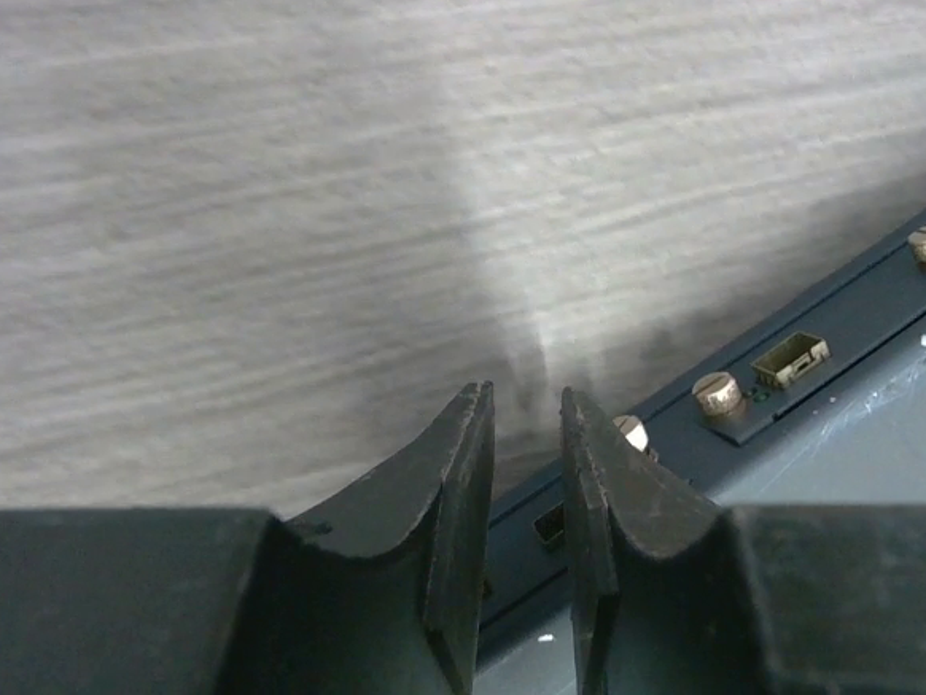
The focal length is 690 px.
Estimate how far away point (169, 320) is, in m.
0.140
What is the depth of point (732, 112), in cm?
16.9
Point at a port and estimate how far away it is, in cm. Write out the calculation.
Pixel: (791, 360)
Endpoints: (761, 381), (821, 338)
Span in the image = sqrt((821 - 761)^2 + (381 - 338)^2) = 74 px
Actual span: about 1.7 cm
Distance from the camera = focal length * actual span / span in the image = 690 * 1.7 / 74 = 15.9 cm
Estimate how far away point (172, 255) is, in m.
0.138
